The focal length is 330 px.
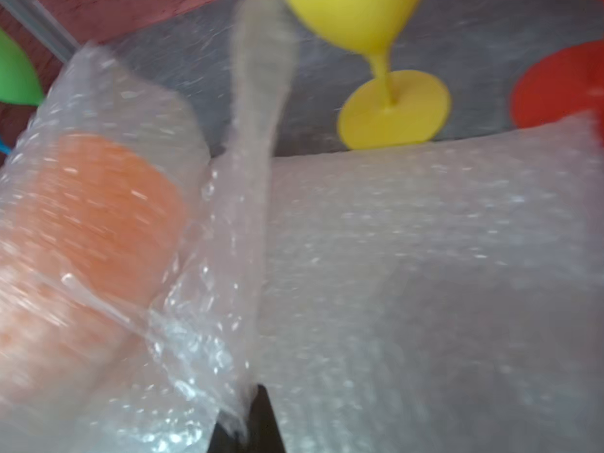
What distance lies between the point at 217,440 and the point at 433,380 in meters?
0.11

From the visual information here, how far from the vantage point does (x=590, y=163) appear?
0.16 meters

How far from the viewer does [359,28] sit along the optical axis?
0.17 m

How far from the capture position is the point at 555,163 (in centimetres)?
16.7

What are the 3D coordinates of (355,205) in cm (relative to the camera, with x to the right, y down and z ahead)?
(3.0, -1.2, 20.5)

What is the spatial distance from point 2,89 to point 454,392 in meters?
0.55

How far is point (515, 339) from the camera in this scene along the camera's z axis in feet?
0.50

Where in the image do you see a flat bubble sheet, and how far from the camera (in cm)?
(459, 291), 16.6 cm

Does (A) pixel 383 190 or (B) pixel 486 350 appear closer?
(B) pixel 486 350

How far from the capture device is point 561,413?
0.454 ft

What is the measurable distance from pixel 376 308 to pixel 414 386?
3.6 centimetres

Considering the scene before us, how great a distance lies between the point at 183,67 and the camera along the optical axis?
1.339 feet

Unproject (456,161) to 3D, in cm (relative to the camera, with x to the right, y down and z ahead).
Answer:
(7.8, -3.2, 18.9)

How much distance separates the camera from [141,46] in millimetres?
492

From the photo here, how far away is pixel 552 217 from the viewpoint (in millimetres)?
164

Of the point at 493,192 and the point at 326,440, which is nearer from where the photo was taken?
the point at 326,440

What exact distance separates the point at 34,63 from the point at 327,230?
749 mm

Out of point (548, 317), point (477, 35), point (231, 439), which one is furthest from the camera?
point (477, 35)
